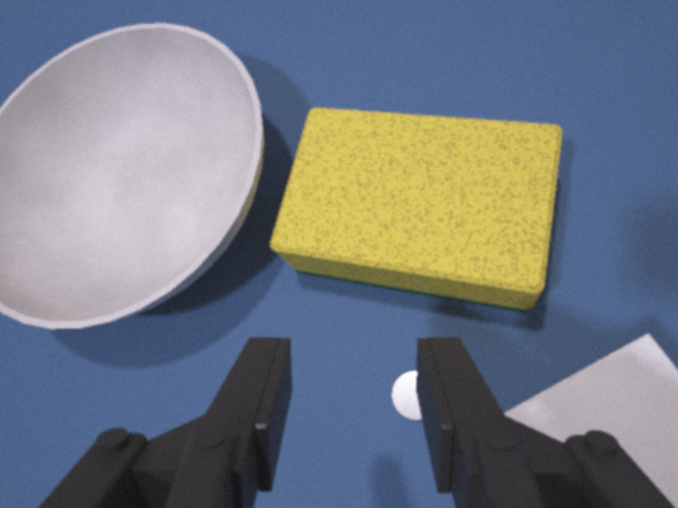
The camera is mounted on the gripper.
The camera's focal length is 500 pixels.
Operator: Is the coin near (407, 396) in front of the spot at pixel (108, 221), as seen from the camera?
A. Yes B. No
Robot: A.
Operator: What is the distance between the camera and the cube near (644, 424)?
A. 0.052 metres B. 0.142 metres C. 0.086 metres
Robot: B.
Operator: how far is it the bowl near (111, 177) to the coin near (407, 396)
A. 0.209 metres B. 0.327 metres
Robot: A.
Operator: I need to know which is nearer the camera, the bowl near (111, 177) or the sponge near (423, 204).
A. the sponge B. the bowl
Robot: A.
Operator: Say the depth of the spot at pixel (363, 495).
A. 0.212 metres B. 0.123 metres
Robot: A.
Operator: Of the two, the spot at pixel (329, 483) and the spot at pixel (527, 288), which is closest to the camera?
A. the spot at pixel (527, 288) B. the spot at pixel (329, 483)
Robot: A.
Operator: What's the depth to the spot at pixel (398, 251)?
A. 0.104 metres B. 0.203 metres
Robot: B.
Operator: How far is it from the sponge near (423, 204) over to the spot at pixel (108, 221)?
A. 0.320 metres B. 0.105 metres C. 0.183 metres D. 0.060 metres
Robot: C.
